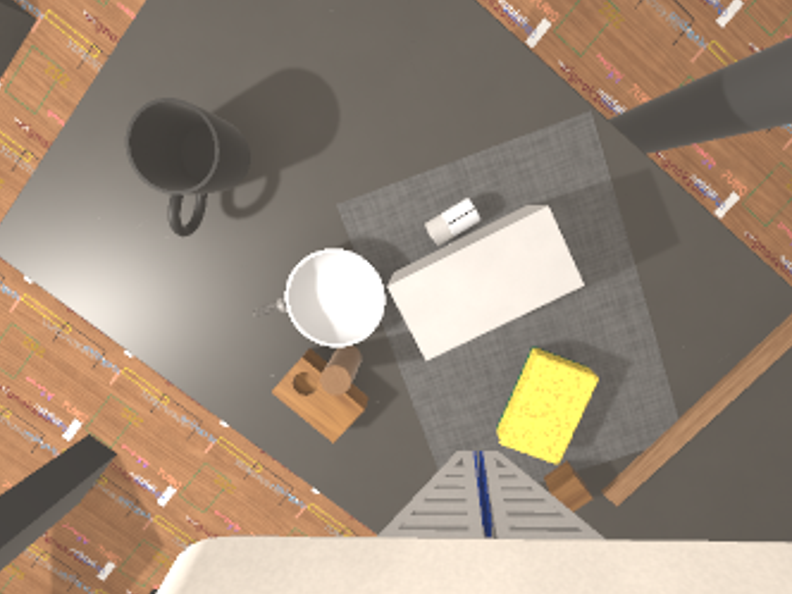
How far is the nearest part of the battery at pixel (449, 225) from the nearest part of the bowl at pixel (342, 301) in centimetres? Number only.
6
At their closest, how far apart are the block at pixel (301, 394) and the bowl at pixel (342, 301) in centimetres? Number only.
2
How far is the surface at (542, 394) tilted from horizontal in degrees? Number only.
0
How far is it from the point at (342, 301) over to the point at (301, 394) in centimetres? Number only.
10
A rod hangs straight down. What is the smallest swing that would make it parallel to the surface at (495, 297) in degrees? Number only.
90
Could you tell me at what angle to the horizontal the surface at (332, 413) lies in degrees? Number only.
0
